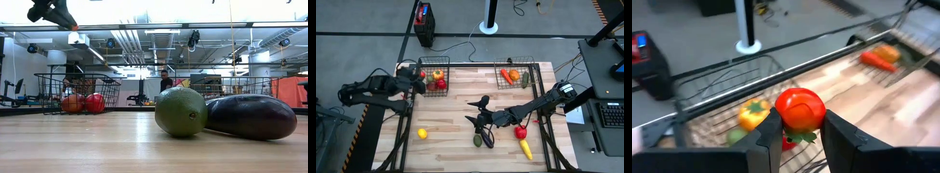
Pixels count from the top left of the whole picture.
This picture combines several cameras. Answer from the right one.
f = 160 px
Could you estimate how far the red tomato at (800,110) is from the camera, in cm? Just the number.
9.1

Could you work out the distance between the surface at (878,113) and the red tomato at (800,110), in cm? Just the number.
46.2

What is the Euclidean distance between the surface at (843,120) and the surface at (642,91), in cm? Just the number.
183.0

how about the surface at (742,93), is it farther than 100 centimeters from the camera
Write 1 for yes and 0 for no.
0

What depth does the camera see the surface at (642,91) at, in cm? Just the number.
136.4

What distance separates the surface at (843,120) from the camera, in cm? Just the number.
8.4

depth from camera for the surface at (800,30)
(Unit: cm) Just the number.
229.5

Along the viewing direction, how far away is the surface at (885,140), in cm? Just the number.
41.1

